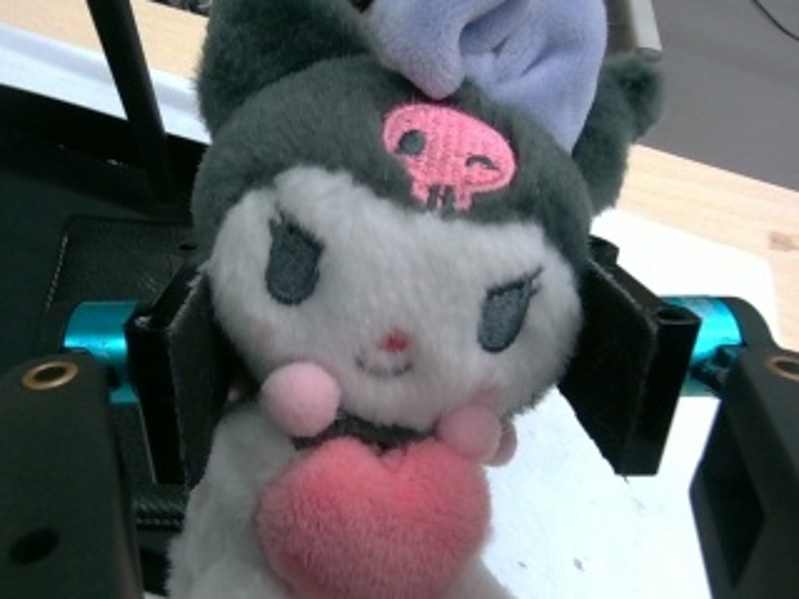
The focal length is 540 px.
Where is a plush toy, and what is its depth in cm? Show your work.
Location: (398, 205)
Edge pixels: (210, 296), (577, 317)
Apparent span = sqrt((577 - 210)^2 + (317 - 296)^2) = 368 px
Physical span ≈ 6.0 cm
Depth = focal length * physical span / apparent span = 540 * 6.0 / 368 = 8.8 cm
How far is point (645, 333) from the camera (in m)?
0.08
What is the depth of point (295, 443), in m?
0.08
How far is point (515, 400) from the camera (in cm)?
8.7
